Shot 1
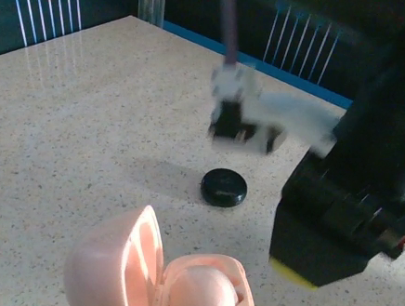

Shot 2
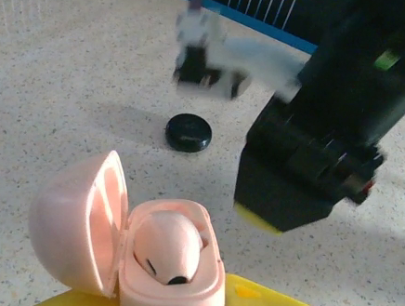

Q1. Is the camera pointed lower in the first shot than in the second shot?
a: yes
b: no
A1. b

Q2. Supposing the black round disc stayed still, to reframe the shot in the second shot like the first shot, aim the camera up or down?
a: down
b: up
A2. b

